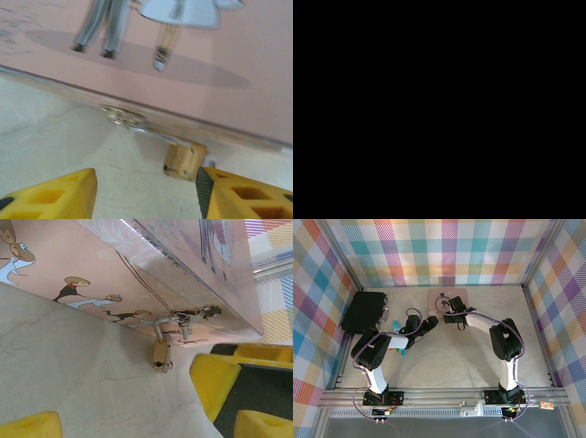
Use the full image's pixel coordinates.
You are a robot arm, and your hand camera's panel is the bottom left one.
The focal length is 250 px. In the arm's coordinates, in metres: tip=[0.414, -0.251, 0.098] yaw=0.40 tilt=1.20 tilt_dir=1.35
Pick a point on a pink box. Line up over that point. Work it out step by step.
Pink box: pixel (71, 257)
Spot straight below the gripper: (27, 428)
Error right in the image ≈ -0.025 m (measured in the arm's xy plane; from this camera angle, the point appears right of the landing spot)
Error up in the image ≈ 0.069 m
Image right, in the arm's axes = (cos(yaw), sin(yaw)) = (cos(0.40), sin(0.40)) = (0.921, 0.389)
Image up, in the arm's axes = (-sin(yaw), cos(yaw)) = (-0.389, 0.921)
Move = error right · image right + error up · image up = -0.025 · (0.921, 0.389) + 0.069 · (-0.389, 0.921) = (-0.050, 0.054) m
New position = tip + move = (0.414, -0.251) + (-0.050, 0.054) = (0.364, -0.197) m
Distance to move = √((-0.050)² + 0.054²) = 0.074 m
Lined up before the move (within 0.02 m)? 0.074 ≥ 0.02, so no
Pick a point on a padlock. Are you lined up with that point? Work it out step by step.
Padlock: pixel (161, 354)
Spot straight below the gripper: (27, 428)
Error right in the image ≈ 0.108 m
Error up in the image ≈ 0.065 m
Image right, in the arm's axes = (cos(yaw), sin(yaw)) = (cos(0.40), sin(0.40)) = (0.921, 0.389)
Image up, in the arm's axes = (-sin(yaw), cos(yaw)) = (-0.389, 0.921)
Move = error right · image right + error up · image up = 0.108 · (0.921, 0.389) + 0.065 · (-0.389, 0.921) = (0.074, 0.102) m
New position = tip + move = (0.414, -0.251) + (0.074, 0.102) = (0.488, -0.149) m
Distance to move = √(0.074² + 0.102²) = 0.126 m
Lined up (within 0.02 m)? 0.126 ≥ 0.02, so no
